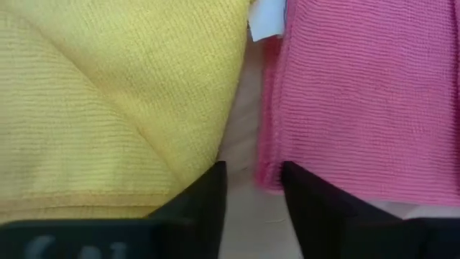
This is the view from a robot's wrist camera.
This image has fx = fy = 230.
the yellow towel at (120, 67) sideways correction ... Left: 0.051 meters.
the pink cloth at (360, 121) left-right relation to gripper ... Right.
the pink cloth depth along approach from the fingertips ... 0.011 meters.
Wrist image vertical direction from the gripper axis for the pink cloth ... Up.
